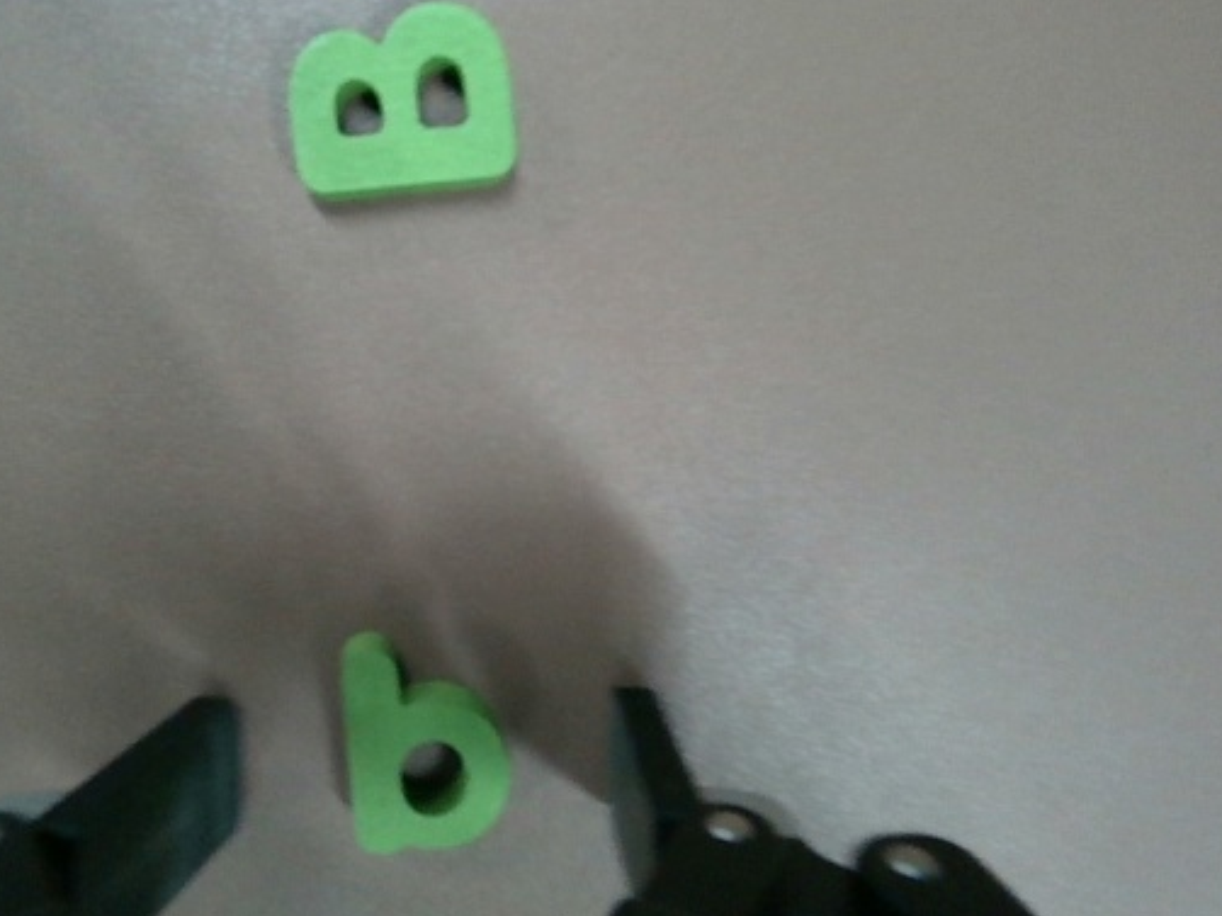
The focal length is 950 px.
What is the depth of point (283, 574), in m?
0.145
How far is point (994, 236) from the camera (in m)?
0.148
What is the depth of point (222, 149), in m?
0.137
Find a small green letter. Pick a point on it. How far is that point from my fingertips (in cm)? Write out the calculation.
Where the fingertips would meet: at (419, 753), depth ≈ 16.4 cm
Small green letter: at (392, 720), depth ≈ 14.1 cm
Ahead = object depth − fingertip depth = 14.1 − 16.4 = -2.3 cm
Right of the fingertips ≈ -0.3 cm
Down from the fingertips ≈ -1.4 cm
Total distance = √(ahead² + right² + down²) = √((-2.3)² + (-0.3)² + (-1.4)²) = 2.7 cm
